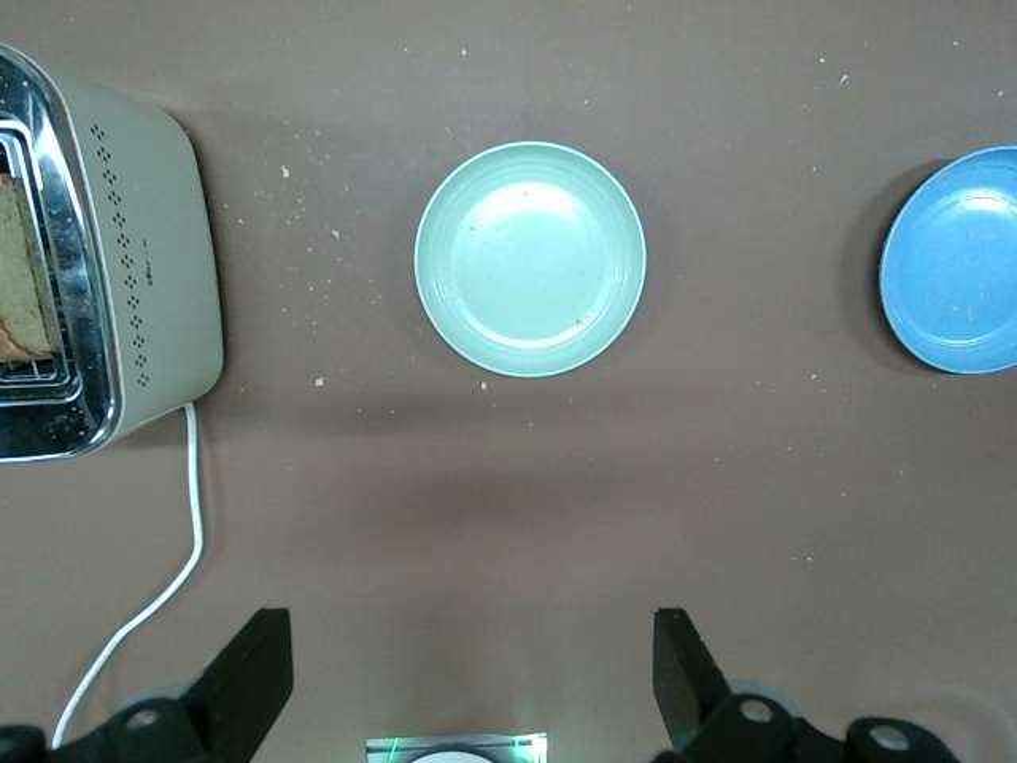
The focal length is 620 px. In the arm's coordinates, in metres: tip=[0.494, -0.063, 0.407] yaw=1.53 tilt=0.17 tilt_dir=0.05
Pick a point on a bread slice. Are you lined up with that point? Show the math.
Bread slice: at (26, 340)
Spot straight below the gripper: (495, 343)
Gap right in the picture ≈ -0.273 m
Gap up in the picture ≈ 0.042 m
Picture right, in the arm's axes = (cos(yaw), sin(yaw)) = (cos(1.53), sin(1.53)) = (0.041, 0.999)
Picture up, in the arm's axes = (-sin(yaw), cos(yaw)) = (-0.999, 0.041)
Move = gap right * picture right + gap up * picture up = -0.273 * (0.041, 0.999) + 0.042 * (-0.999, 0.041) = (-0.053, -0.271) m
Target = tip + move = (0.494, -0.063) + (-0.053, -0.271) = (0.441, -0.334) m
Distance to move = sqrt((-0.053)^2 + (-0.271)^2) = 0.276 m
Lined up (within 0.02 m)? 0.276 >= 0.02, so no
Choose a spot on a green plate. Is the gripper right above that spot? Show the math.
Green plate: at (531, 245)
Spot straight below the gripper: (495, 343)
Gap right in the picture ≈ 0.034 m
Gap up in the picture ≈ 0.084 m
Picture right, in the arm's axes = (cos(yaw), sin(yaw)) = (cos(1.53), sin(1.53)) = (0.041, 0.999)
Picture up, in the arm's axes = (-sin(yaw), cos(yaw)) = (-0.999, 0.041)
Move = gap right * picture right + gap up * picture up = 0.034 * (0.041, 0.999) + 0.084 * (-0.999, 0.041) = (-0.083, 0.037) m
Target = tip + move = (0.494, -0.063) + (-0.083, 0.037) = (0.411, -0.026) m
Distance to move = sqrt((-0.083)^2 + 0.037^2) = 0.091 m
Lined up (within 0.02 m)? 0.091 >= 0.02, so no
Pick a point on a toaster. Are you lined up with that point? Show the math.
Toaster: at (100, 166)
Spot straight below the gripper: (495, 343)
Gap right in the picture ≈ -0.239 m
Gap up in the picture ≈ 0.143 m
Picture right, in the arm's axes = (cos(yaw), sin(yaw)) = (cos(1.53), sin(1.53)) = (0.041, 0.999)
Picture up, in the arm's axes = (-sin(yaw), cos(yaw)) = (-0.999, 0.041)
Move = gap right * picture right + gap up * picture up = -0.239 * (0.041, 0.999) + 0.143 * (-0.999, 0.041) = (-0.153, -0.233) m
Target = tip + move = (0.494, -0.063) + (-0.153, -0.233) = (0.341, -0.296) m
Distance to move = sqrt((-0.153)^2 + (-0.233)^2) = 0.279 m
Lined up (within 0.02 m)? 0.279 >= 0.02, so no
